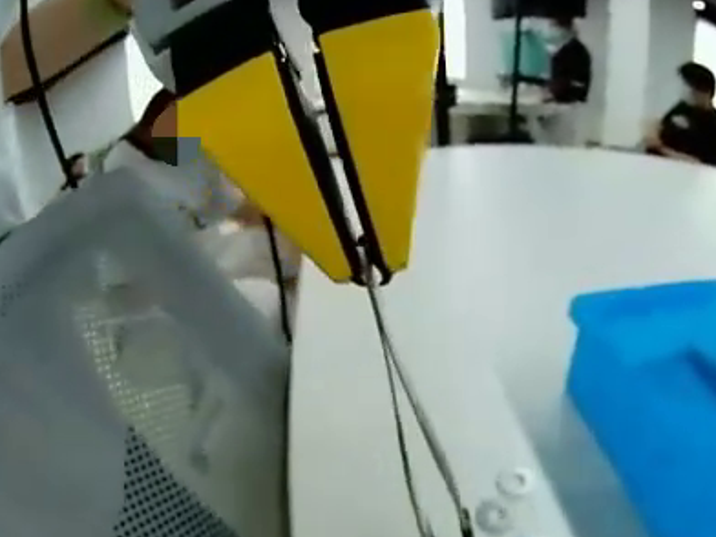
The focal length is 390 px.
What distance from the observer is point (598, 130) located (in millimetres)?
3539

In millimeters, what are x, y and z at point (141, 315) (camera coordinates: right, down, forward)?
(-112, 16, 177)

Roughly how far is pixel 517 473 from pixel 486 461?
1.5 centimetres

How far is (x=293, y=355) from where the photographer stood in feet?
0.772

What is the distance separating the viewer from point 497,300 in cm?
25.2

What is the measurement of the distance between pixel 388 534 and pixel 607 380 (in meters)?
0.110

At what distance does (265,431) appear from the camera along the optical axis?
20.2cm

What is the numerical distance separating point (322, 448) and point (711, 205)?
647 mm

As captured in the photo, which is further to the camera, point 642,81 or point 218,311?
point 642,81

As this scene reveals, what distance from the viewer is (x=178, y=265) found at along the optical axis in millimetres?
197

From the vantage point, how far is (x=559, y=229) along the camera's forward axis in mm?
347

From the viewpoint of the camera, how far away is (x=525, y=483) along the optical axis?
0.430 feet

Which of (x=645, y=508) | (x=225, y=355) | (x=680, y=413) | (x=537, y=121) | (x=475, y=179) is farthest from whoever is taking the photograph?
(x=537, y=121)

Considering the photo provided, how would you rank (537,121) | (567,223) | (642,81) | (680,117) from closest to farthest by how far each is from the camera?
1. (567,223)
2. (680,117)
3. (537,121)
4. (642,81)

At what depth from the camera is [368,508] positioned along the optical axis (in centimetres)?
13.7

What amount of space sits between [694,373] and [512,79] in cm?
175.8

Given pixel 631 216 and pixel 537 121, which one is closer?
pixel 631 216

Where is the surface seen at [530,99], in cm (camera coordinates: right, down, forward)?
(88.3, -101.2, 190.4)

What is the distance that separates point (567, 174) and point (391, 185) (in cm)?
57.3

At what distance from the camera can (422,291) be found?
27.5 centimetres

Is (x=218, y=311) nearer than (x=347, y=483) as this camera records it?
No

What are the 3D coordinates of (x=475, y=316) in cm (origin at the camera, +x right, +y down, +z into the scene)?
(7.5, 3.0, 23.9)

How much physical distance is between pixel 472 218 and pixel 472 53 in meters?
4.063
